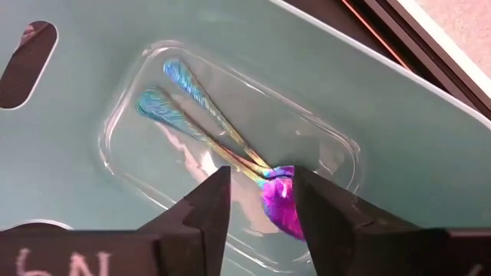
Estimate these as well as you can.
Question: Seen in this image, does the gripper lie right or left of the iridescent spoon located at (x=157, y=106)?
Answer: Right.

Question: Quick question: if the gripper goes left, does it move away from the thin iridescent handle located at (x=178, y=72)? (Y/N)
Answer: N.

